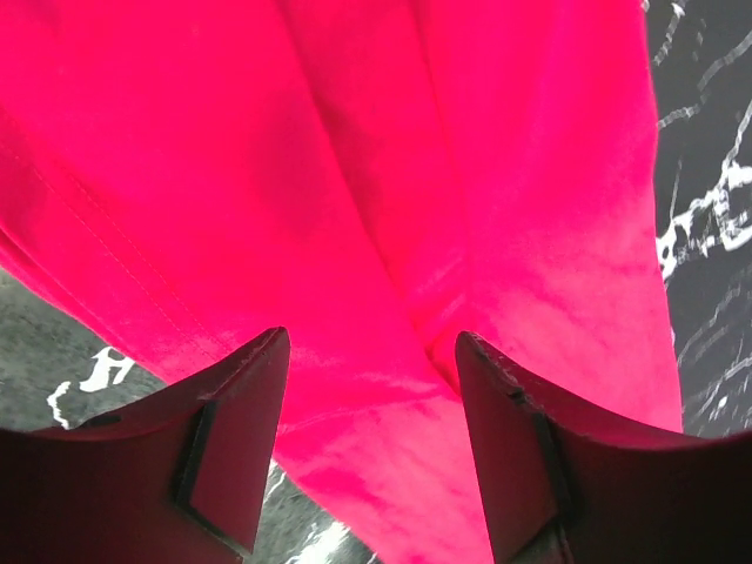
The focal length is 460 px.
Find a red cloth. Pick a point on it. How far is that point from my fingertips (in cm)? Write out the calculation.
Where the fingertips would meet: pixel (371, 345), depth ≈ 14.9 cm
Red cloth: pixel (380, 179), depth ≈ 17.4 cm
Forward = object depth - fingertip depth = 17.4 - 14.9 = 2.5 cm
Right of the fingertips ≈ 0.3 cm
Down from the fingertips ≈ -6.0 cm
Distance = √(forward² + right² + down²) = √(2.5² + 0.3² + (-6.0)²) = 6.5 cm
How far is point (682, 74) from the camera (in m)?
0.191
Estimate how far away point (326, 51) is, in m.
0.148
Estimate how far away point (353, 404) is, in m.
0.216
